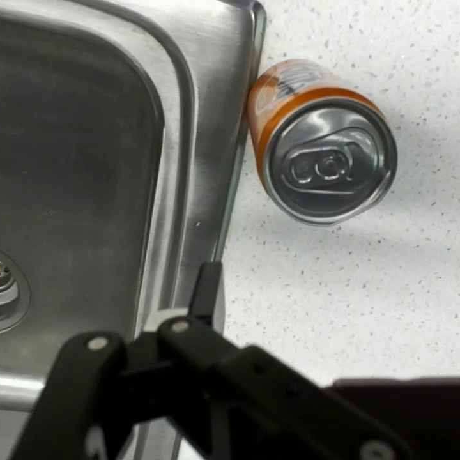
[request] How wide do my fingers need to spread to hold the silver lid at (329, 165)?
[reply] 5.2cm
